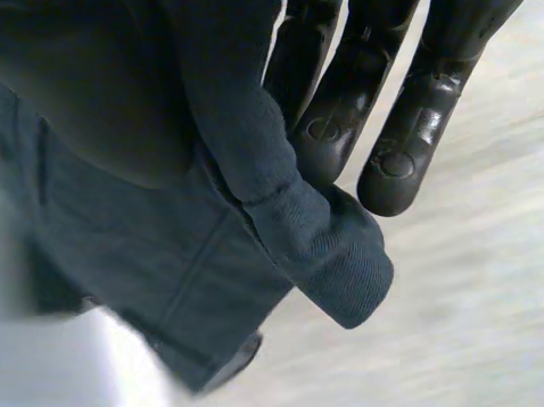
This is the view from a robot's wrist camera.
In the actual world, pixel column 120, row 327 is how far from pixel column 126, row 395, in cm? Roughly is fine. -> 8
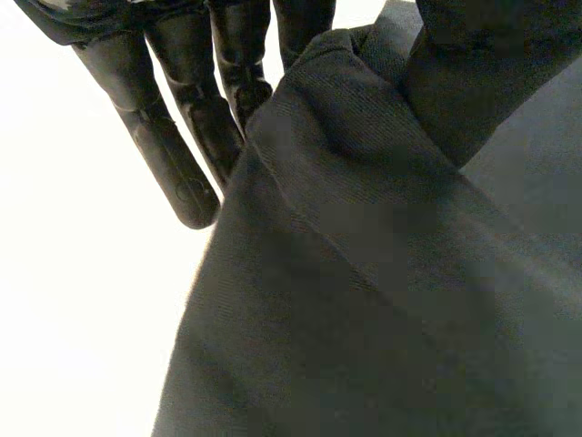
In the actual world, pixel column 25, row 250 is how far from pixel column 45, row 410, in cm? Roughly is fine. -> 22
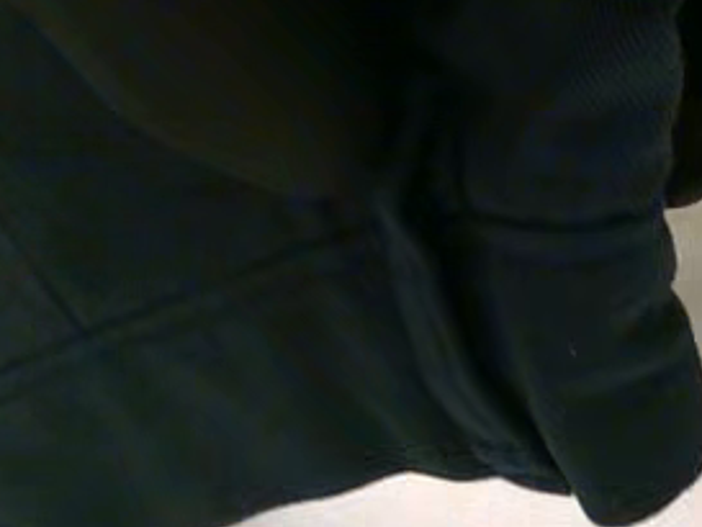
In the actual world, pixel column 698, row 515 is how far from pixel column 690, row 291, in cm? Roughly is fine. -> 15
